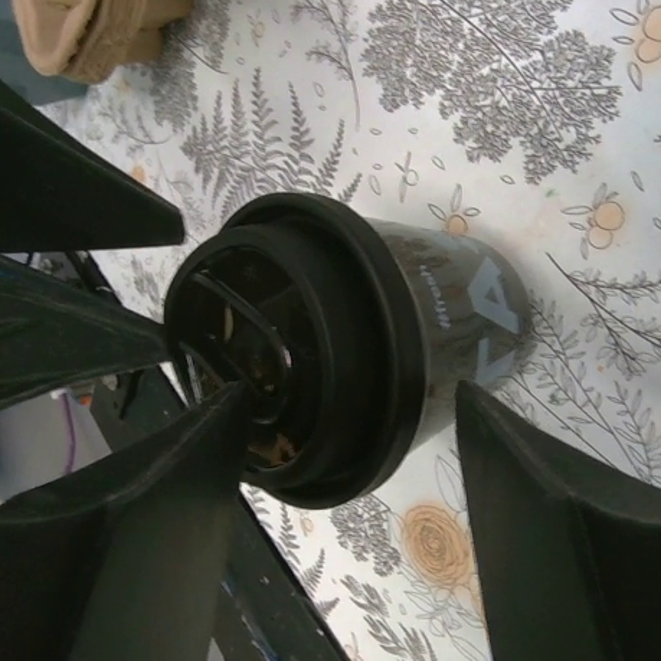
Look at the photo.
A horizontal scan of the image sees the black cup before the brown pulp cup carrier. At which edge, right or left, does the scan finish?

left

If a sheet were pulled sideways across the picture so it covered the black cup before the brown pulp cup carrier, which side would it come from, left or right?

right

